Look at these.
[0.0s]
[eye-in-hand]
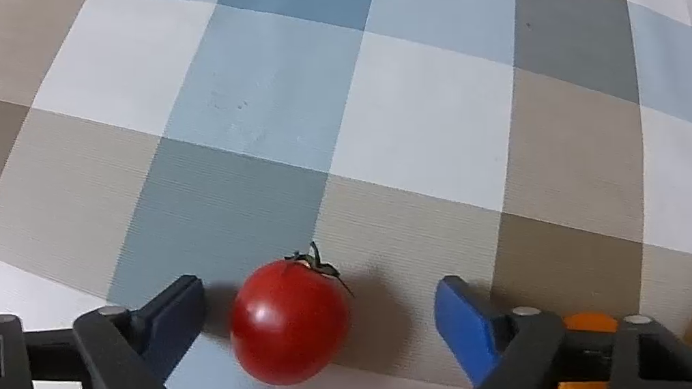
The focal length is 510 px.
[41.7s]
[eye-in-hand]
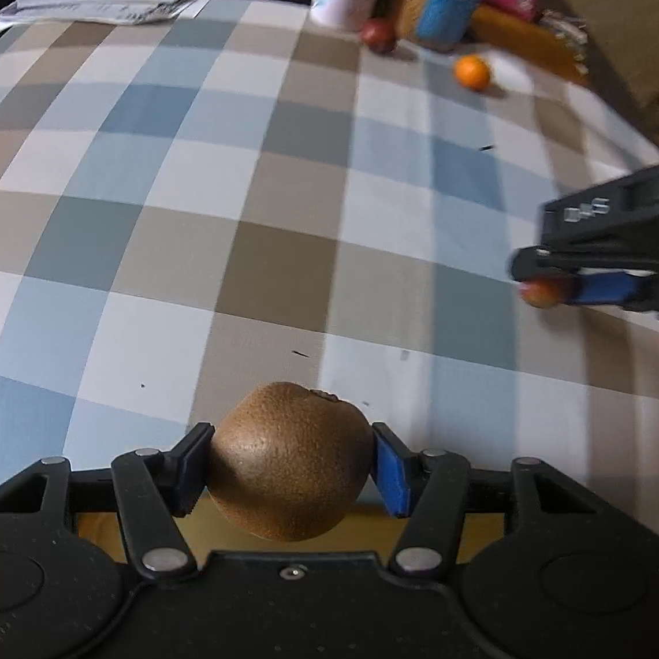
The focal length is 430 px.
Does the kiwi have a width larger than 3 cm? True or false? true
